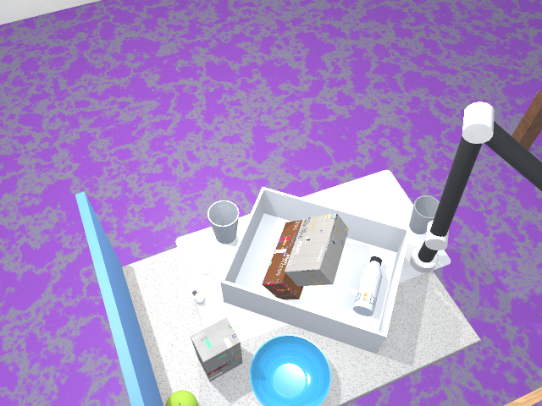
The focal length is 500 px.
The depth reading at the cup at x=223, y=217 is 5 feet.
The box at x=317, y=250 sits 4 feet from the camera.
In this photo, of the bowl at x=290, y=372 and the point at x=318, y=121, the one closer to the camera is the bowl at x=290, y=372.
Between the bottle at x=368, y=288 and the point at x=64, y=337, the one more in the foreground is the bottle at x=368, y=288.
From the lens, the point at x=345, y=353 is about 4 feet away.
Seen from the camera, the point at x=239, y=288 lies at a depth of 4 feet.
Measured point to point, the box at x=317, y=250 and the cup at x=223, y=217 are 1 foot apart.
